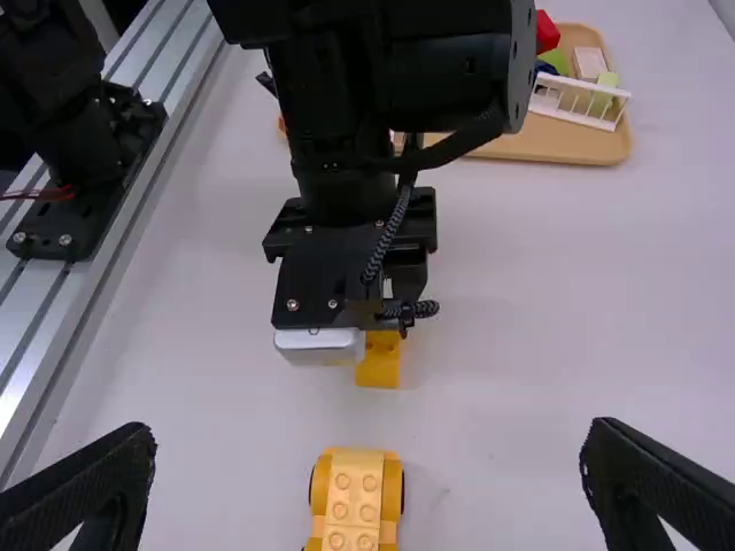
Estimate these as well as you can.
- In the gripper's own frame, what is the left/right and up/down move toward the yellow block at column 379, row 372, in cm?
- 0.6 cm right / 13.0 cm down
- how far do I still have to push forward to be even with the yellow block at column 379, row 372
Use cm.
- 19.5 cm
